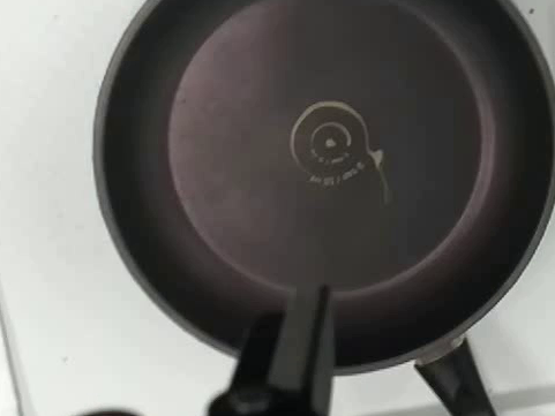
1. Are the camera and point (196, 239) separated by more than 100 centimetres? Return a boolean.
False
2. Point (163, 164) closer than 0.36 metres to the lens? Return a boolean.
False
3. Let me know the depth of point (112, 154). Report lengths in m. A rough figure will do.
Close to 0.58 metres.
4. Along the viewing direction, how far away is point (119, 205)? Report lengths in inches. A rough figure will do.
About 23 inches.
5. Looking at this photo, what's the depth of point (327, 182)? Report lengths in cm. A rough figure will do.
I'd estimate 61 centimetres.
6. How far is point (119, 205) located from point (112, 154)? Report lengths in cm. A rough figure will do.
I get 3 centimetres.
